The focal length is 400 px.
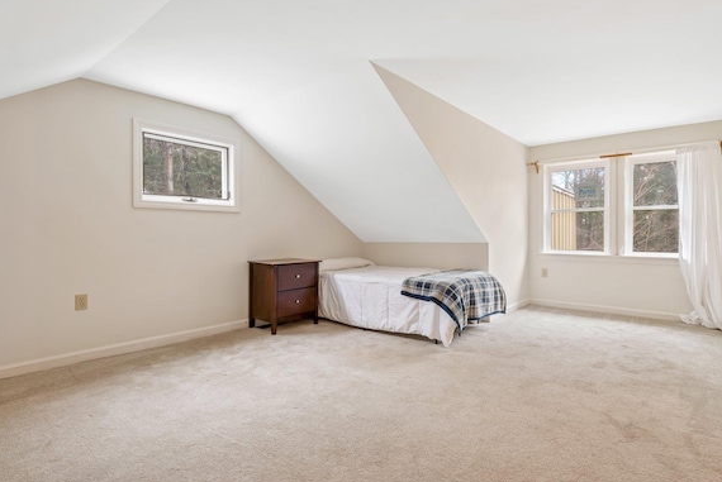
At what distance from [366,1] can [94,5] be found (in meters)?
1.20

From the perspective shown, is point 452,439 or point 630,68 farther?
point 630,68

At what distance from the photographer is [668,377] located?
2.54 meters

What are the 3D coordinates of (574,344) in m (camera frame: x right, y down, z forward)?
(1.83, 0.89, 3.33)

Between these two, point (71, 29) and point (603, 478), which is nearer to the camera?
point (603, 478)

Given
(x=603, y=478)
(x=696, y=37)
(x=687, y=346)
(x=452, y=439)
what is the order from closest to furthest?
(x=603, y=478) → (x=452, y=439) → (x=696, y=37) → (x=687, y=346)

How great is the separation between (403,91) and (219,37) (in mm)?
1369

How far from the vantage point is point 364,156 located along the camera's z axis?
3880mm

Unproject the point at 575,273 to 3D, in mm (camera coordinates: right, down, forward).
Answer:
(2683, 411, 4856)

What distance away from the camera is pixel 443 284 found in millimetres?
3442

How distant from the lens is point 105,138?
3215mm

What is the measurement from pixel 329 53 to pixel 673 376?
315 cm

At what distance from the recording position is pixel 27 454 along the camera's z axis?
5.86 ft

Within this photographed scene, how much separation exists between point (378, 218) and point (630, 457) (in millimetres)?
3453

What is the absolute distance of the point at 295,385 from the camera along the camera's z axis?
254 cm

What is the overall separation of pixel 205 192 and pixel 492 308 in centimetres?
301

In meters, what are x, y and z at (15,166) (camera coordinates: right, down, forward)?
(-2.31, -0.50, 2.80)

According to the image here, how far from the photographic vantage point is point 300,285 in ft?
13.4

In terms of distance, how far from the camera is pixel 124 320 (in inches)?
129

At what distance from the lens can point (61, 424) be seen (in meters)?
2.06

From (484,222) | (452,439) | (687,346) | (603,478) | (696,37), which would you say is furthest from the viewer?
(484,222)

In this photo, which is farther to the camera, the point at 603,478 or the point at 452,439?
the point at 452,439

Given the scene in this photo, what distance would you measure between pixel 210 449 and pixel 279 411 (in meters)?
0.43
